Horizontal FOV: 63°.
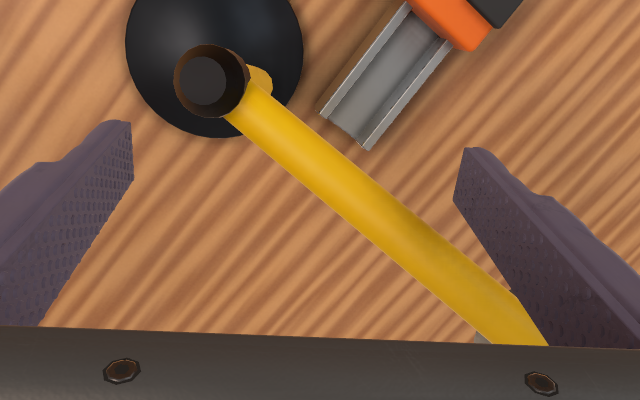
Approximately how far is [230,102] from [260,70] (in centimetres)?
9.7

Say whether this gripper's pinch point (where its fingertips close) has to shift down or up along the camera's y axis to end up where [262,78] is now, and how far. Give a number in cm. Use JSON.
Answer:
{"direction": "up", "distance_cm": 5.6}

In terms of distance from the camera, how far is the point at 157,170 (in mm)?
386

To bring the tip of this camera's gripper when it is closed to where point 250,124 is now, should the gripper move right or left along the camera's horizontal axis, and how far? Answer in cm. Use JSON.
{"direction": "left", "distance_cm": 2.3}

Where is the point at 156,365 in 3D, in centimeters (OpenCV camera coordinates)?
(-2.2, 2.2, 7.1)

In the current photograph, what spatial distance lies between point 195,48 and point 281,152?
0.189 feet

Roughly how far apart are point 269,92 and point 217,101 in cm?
11.8

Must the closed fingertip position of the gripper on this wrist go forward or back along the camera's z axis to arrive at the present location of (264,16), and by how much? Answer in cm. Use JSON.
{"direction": "forward", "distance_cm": 13.5}

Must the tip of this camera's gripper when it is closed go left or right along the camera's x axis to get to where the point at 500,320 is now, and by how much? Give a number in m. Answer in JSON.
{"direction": "right", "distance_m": 0.081}

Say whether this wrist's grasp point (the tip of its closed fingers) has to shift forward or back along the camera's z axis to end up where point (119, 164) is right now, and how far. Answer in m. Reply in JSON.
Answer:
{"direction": "back", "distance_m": 0.025}

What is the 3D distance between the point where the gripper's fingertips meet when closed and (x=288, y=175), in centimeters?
19.9

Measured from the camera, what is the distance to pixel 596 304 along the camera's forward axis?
120 mm

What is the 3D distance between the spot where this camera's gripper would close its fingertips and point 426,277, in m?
0.072

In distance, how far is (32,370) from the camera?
0.068 metres

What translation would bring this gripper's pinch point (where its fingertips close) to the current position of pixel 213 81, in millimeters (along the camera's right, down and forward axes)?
(-37, -35, 11)

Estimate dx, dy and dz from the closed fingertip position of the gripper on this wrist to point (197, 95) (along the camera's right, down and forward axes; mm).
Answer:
(-44, -29, 13)

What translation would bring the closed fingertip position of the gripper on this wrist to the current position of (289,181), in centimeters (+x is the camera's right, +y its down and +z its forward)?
(-1.6, 0.0, 20.0)

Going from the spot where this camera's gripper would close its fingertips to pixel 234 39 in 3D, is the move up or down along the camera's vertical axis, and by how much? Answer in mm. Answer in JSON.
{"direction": "up", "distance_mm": 88}

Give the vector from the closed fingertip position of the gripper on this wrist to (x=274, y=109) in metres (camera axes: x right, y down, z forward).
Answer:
(-0.012, -0.025, 0.024)

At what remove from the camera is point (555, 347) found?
0.272 ft
